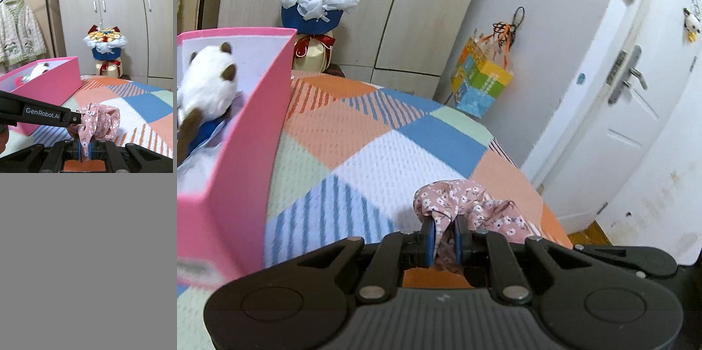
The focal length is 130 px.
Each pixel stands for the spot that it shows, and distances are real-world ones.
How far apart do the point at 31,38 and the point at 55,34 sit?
24.6 cm

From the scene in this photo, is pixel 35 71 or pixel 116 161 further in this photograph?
pixel 35 71

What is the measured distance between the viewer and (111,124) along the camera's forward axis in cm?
16.5

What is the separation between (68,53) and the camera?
1146 mm

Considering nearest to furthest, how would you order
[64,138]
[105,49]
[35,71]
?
[64,138], [35,71], [105,49]

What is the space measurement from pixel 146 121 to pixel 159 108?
7.9cm

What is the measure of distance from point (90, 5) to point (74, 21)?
20.3 cm

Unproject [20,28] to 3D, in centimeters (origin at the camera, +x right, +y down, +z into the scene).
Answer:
(-60.4, -57.6, 101.9)

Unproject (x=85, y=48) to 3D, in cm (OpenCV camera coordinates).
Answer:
(-0.4, -33.3, 108.2)

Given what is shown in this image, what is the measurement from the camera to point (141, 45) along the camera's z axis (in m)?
0.927

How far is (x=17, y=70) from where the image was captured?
43.5 cm

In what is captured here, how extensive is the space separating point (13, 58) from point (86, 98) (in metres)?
0.913

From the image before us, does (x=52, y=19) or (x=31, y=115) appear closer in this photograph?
(x=31, y=115)

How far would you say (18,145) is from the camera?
22.5 cm

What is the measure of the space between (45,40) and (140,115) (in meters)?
1.271

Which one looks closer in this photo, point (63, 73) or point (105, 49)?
point (63, 73)

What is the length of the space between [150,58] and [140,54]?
3.57 inches

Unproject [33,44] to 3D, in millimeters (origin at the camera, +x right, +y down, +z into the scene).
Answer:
(-513, -431, 1161)

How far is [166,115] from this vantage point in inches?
10.91

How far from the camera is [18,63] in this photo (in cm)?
106.5

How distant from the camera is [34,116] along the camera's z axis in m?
0.095

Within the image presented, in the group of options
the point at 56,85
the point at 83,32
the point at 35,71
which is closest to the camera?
the point at 56,85

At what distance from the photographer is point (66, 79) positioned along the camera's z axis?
1.268 ft
